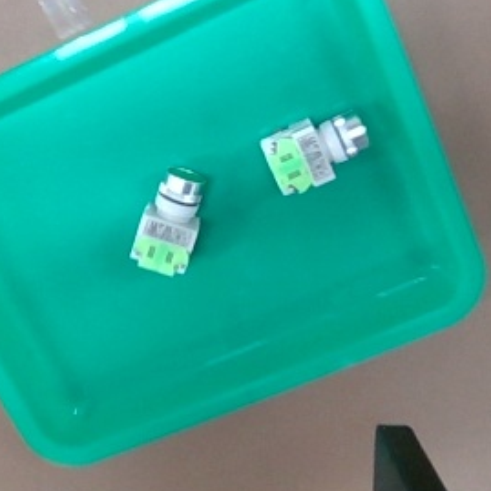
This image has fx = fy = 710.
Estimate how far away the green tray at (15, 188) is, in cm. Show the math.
Physical size ≈ 26.7 cm
Opposite edges: (98, 27), (269, 395)
Size in the image = √((269 − 98)² + (395 − 27)²) = 406 px
Depth = focal length × physical size / size in the image = 710 × 26.7 / 406 = 46.7 cm
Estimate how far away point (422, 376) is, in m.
0.51
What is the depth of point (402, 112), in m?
0.42
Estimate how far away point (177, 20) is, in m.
0.42
